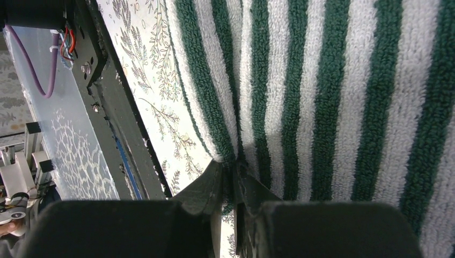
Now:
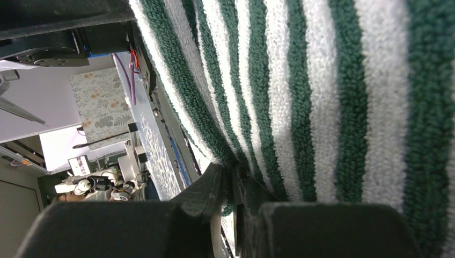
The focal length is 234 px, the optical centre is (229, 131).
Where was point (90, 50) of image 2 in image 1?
[7, 17]
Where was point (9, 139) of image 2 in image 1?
out of view
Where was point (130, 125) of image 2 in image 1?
[29, 125]
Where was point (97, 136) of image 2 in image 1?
out of view
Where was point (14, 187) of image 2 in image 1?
out of view
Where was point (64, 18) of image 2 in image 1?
moved
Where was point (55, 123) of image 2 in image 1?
out of view
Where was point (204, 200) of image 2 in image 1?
on the gripper
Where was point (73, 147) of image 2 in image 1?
out of view
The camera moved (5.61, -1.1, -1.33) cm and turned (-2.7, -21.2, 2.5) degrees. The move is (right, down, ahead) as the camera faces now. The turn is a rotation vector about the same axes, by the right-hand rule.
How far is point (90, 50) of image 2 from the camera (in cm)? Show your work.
Match in image 1: (7, 17)
Lens distortion: small
Corrected for the turn = (7, 17) rotated by (2.7, 21.2, -2.5) degrees = (127, 36)
Disparity in x = 127 − 90 = 37 px
Pixels from centre = 127 − 229 = -102 px
Depth = (focal length × move right − pixels from centre × move ahead) ÷ disparity = (234 × 5.61 − (-102) × (-1.33)) ÷ 37 = (1312.74 − 135.66) ÷ 37 = 1177.08 ÷ 37 = 31.8 cm
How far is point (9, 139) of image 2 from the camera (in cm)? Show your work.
Match in image 1: out of view, so can't triangulate
Depth ≈ 204.8 cm
